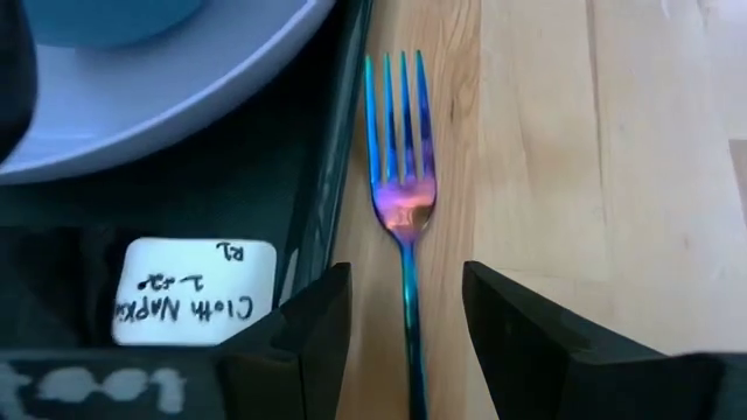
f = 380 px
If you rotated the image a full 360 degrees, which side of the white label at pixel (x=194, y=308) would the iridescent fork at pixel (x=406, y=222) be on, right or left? right
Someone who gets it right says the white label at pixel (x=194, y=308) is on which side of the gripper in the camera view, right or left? left
